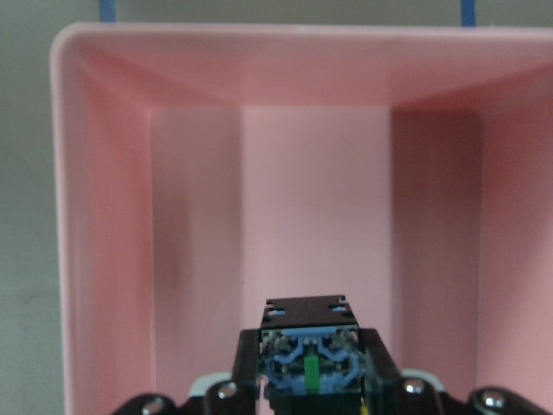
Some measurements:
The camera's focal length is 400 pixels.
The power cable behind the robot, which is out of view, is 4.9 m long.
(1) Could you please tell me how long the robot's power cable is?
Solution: 4.9 m
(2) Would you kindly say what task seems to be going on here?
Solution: The gripper is held over an empty pink bin, perhaps to put something in it, but the exact task isn't clear.
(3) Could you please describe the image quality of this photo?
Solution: Slightly soft and grainy
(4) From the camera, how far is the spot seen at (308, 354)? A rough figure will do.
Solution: 13 centimeters
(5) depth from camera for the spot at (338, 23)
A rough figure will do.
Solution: 26 centimeters
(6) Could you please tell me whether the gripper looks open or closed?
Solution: It looks open, with its two arms spread apart to either side.
